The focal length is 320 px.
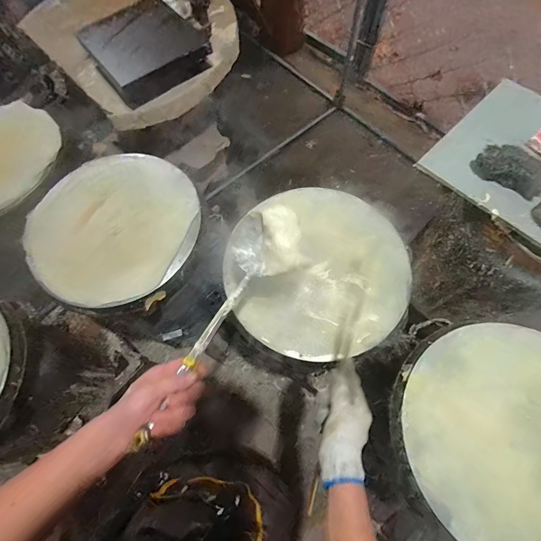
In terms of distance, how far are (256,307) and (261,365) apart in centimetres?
81.2

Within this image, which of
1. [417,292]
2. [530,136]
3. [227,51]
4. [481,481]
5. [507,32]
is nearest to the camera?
[481,481]

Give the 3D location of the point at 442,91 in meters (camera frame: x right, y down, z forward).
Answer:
(1.156, -1.198, 2.157)

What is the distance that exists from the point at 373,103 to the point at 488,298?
5.833ft

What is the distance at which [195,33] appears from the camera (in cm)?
107.7

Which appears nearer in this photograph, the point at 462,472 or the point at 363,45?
the point at 462,472

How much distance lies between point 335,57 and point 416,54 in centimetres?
63.1

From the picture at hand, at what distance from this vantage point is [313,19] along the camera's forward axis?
2.346 m

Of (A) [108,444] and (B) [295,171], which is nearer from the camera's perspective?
(A) [108,444]

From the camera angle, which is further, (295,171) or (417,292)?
(295,171)

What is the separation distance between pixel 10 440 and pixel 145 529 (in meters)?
0.555

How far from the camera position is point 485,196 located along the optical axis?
2.117 ft

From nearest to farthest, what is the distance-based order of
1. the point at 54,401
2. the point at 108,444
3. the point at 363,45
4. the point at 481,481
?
the point at 108,444, the point at 481,481, the point at 54,401, the point at 363,45

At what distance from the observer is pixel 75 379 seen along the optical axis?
2.870 ft

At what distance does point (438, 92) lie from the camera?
2.166 meters

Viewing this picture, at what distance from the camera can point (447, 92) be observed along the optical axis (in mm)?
2157

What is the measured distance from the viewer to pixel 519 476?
0.513 metres

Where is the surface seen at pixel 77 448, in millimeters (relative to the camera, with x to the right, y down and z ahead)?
(-202, 187, 337)

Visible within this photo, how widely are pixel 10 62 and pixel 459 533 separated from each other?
2.542 meters

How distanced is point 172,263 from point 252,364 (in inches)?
32.84

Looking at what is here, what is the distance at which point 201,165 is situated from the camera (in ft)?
5.414

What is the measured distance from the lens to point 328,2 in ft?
7.320

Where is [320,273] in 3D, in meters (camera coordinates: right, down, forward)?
(0.104, 0.006, 0.667)
